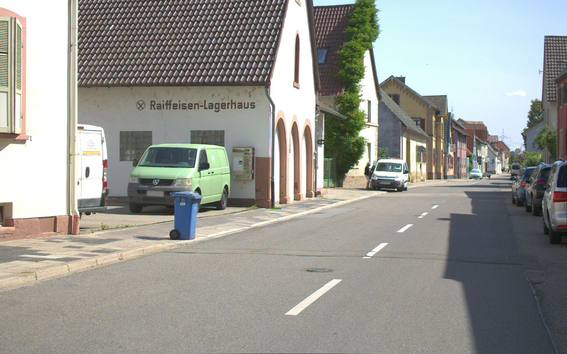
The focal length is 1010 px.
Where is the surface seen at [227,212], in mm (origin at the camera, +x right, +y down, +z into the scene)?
(-1561, 1127, 29263)

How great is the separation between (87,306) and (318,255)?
21.8 feet

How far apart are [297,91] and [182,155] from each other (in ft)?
22.5

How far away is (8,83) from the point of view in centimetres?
1639

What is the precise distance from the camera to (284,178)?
116ft

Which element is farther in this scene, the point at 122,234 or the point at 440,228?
the point at 440,228

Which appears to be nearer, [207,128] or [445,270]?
[445,270]

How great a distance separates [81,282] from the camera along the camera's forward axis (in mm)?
12702

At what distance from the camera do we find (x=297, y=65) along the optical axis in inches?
1418

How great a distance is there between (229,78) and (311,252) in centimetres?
1574

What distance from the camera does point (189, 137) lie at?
33.4 meters

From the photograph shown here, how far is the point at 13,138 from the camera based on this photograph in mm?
16698

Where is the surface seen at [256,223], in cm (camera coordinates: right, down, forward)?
(-64, 127, 2558)

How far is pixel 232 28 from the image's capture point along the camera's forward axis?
113 ft

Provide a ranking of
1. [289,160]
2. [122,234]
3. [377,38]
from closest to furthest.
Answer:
1. [122,234]
2. [289,160]
3. [377,38]

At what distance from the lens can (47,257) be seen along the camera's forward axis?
14.8 meters

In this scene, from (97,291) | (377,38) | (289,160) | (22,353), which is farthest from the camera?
(377,38)

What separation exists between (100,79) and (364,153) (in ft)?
84.3

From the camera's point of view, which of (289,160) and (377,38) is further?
(377,38)

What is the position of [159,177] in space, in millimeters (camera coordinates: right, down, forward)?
(-3299, 108, 27311)

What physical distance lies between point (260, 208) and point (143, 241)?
1379cm

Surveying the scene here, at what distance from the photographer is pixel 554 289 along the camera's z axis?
503 inches

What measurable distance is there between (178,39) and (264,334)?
2640 centimetres
